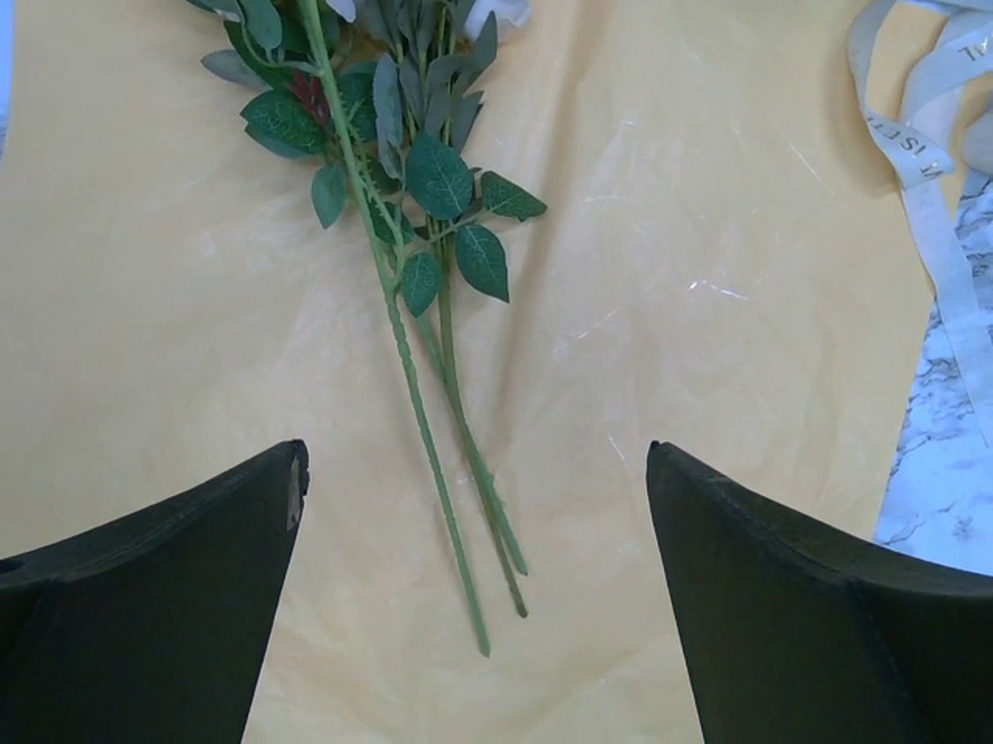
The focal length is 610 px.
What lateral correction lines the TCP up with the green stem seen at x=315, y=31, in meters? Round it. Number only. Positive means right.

-0.07

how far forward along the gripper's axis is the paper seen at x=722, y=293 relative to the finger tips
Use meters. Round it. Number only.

0.18

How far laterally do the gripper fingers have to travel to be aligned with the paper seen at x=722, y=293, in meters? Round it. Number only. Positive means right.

0.14

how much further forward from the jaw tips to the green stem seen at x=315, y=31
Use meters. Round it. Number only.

0.20

